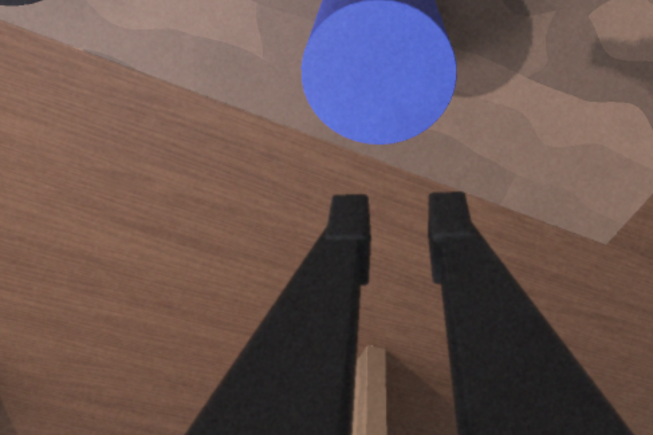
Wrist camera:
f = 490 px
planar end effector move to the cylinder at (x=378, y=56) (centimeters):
0.6 left, 0.5 up
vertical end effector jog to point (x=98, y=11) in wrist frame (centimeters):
0.6 up
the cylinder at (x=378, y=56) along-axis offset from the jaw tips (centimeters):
9.2
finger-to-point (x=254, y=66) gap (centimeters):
17.5
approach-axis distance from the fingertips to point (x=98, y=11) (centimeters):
15.5
